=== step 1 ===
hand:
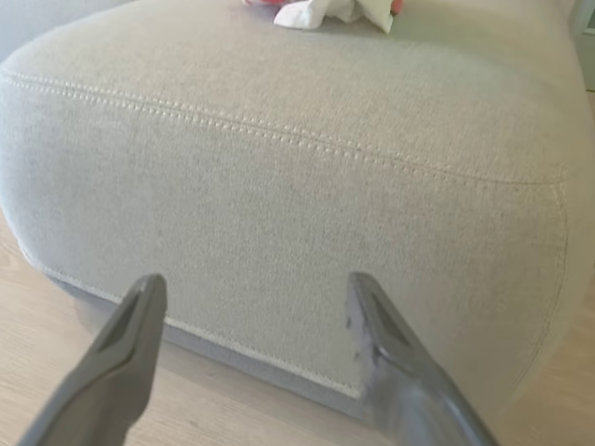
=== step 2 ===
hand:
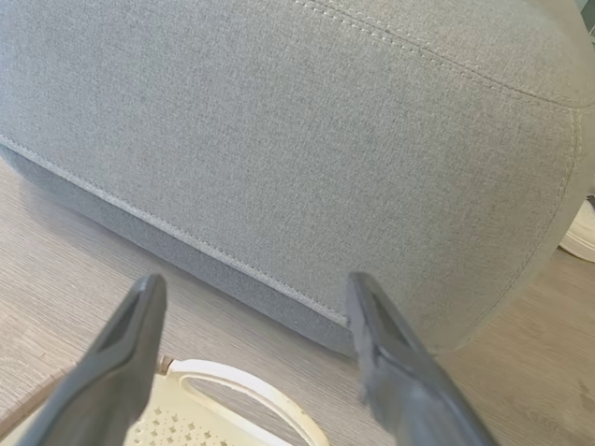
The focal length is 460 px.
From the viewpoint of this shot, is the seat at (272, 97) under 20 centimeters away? No
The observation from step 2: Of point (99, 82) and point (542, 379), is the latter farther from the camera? Yes
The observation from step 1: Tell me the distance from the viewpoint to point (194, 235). The depth of point (194, 235) is 38.0 centimeters.
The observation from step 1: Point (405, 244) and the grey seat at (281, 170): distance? Taking depth into account, point (405, 244) and the grey seat at (281, 170) are 10.0 centimeters apart.
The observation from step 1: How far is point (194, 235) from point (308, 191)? The distance from point (194, 235) to point (308, 191) is 11.3 centimeters.
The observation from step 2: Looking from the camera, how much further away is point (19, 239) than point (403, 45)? Compared with point (403, 45), point (19, 239) is farther from the lens by 20.6 centimeters.
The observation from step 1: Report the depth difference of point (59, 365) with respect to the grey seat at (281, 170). Subtracting the depth of the grey seat at (281, 170) from that of point (59, 365) gives 20.4 centimeters.
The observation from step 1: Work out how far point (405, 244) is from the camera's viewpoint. Point (405, 244) is at a depth of 31.5 centimeters.
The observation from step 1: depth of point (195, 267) Point (195, 267) lies at roughly 40.0 centimeters from the camera.
